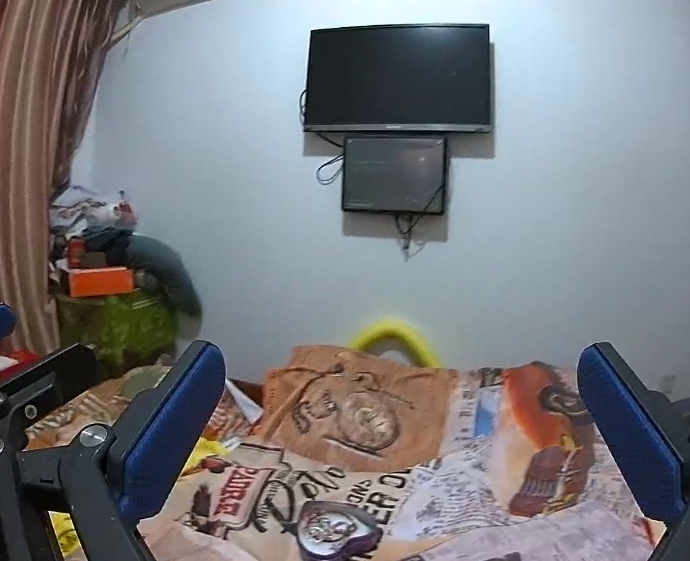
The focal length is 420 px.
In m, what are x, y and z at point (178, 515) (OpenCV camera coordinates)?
(-0.239, 0.332, 0.490)

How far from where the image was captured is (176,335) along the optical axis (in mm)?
1975

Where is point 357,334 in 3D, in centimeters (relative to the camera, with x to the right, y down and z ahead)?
(4.9, 22.3, 172.8)

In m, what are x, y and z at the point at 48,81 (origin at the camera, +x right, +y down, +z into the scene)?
(-1.486, -0.880, 1.492)

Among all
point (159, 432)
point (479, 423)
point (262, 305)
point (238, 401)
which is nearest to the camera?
point (159, 432)

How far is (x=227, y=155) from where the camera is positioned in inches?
69.28

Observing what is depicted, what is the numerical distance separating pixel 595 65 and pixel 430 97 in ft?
2.316

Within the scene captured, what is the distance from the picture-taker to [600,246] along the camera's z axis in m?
1.403

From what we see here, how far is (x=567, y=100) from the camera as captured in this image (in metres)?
1.340

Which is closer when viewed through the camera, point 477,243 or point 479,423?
point 479,423

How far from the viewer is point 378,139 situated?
4.922 ft

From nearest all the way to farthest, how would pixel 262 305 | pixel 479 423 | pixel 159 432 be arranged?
pixel 159 432 → pixel 479 423 → pixel 262 305

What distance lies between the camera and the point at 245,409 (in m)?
1.160

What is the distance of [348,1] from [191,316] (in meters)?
1.604

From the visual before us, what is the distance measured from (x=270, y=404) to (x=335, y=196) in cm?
101.3

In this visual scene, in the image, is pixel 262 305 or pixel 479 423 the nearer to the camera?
pixel 479 423

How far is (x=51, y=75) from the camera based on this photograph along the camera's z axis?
1.507m

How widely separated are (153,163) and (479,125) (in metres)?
1.531

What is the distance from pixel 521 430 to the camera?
76.1cm

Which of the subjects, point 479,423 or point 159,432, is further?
point 479,423

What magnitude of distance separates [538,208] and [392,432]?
1071mm

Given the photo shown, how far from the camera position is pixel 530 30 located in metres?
1.326

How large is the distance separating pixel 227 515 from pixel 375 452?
351mm
